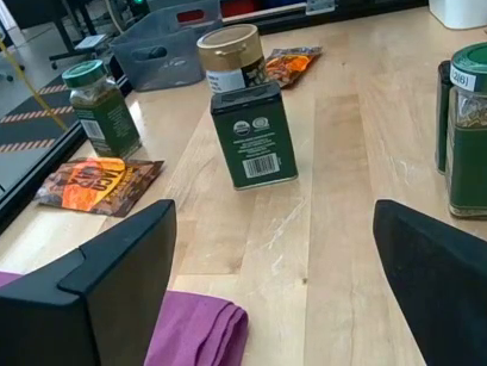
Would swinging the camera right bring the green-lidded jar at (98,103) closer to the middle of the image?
no
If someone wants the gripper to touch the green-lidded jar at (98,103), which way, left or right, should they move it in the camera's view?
left
